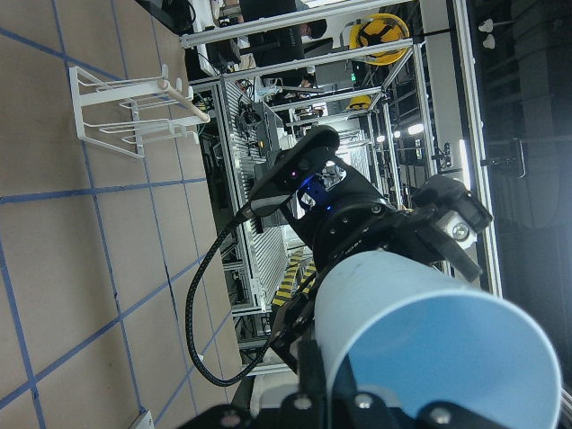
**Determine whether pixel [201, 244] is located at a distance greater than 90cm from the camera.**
yes

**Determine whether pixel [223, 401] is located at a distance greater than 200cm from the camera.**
no

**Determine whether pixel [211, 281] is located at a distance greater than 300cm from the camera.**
no

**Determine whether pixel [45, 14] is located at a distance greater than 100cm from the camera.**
no

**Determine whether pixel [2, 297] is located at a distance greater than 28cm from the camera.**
yes

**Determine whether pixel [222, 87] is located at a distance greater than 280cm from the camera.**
no

